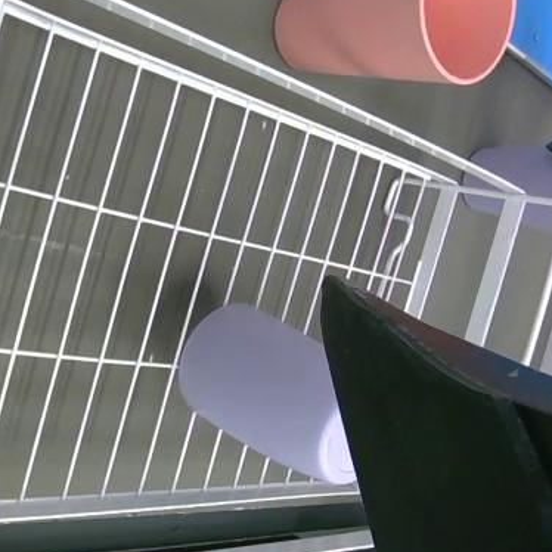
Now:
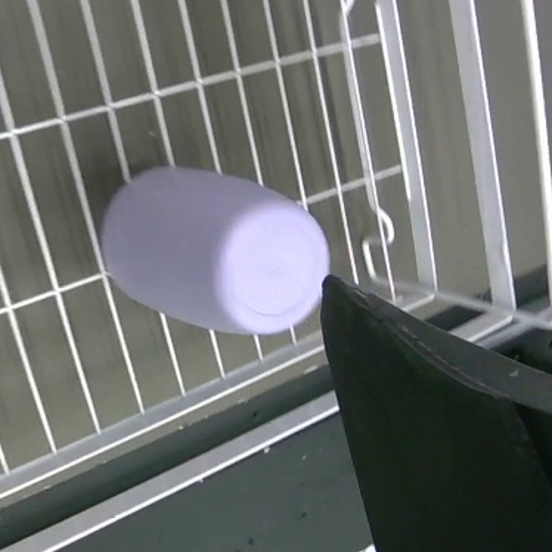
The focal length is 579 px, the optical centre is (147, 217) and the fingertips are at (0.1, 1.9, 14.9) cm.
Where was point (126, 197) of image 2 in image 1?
[217, 316]
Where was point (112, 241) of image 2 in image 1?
[193, 345]
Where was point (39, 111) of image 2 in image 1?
[169, 214]
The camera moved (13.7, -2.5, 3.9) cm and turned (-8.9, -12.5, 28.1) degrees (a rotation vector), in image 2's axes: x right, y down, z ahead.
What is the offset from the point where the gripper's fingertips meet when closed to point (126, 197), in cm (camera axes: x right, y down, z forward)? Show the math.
Match in image 1: (217, 316)
Lens distortion: small
Without the rotation = (217, 316) rotated by (8.9, 12.5, -28.1) degrees = (364, 153)
Parallax in x = 364 − 126 = 238 px
Pixels from centre = 364 − 147 = 217 px
Depth = (focal length × move right − pixels from centre × move ahead) / parallax = (579 × 13.7 − 217 × 3.9) / 238 = (7932.3 − 846.3) / 238 = 7086 / 238 = 29.8 cm
Right of the camera = (x − centre x) × depth / focal length = (126 − 147) × 29.8 / 579 = -1.1 cm
Down from the camera = (y − centre y) × depth / focal length = (197 − 217) × 29.8 / 579 = -1.0 cm
From the fingertips = (right, down, depth) − fingertips = (-1.1, -1.0, 29.8) − (0.1, 1.9, 14.9) = (-1.2, -2.9, 14.9) cm
Between the fingers? no
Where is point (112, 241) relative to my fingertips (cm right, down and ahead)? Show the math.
Match in image 1: (193, 345)
Lens distortion: small
Without the rotation = (193, 345) rotated by (8.9, 12.5, -28.1) degrees = (353, 191)
Parallax in x = 353 − 112 = 241 px
Pixels from centre = 353 − 147 = 206 px
Depth = (focal length × move right − pixels from centre × move ahead) / parallax = (579 × 13.7 − 206 × 3.9) / 241 = (7932.3 − 803.4) / 241 = 7128.9 / 241 = 29.6 cm
Right of the camera = (x − centre x) × depth / focal length = (112 − 147) × 29.6 / 579 = -1.8 cm
Down from the camera = (y − centre y) × depth / focal length = (241 − 217) × 29.6 / 579 = 1.2 cm
From the fingertips = (right, down, depth) − fingertips = (-1.8, 1.2, 29.6) − (0.1, 1.9, 14.9) = (-1.9, -0.7, 14.7) cm
Between the fingers? no
